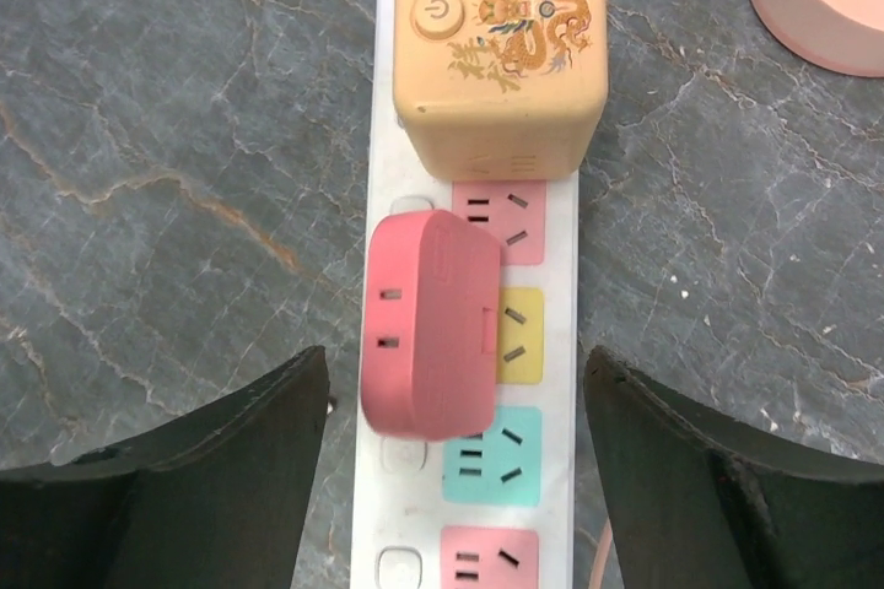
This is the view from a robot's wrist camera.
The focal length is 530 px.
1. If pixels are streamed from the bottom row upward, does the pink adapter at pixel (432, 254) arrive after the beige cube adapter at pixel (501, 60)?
no
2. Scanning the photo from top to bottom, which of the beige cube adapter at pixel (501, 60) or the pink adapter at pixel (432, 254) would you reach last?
the pink adapter
